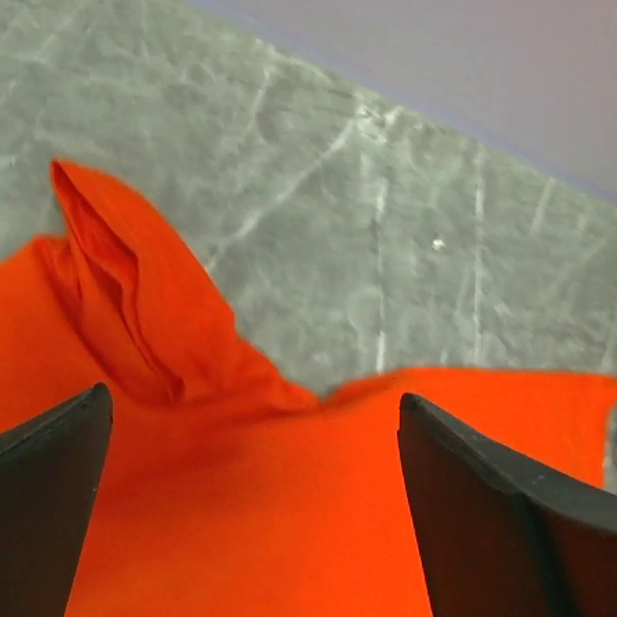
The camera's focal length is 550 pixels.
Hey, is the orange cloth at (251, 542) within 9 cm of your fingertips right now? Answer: no
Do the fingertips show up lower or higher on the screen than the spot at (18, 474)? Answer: higher
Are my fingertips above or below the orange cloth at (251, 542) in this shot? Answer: above
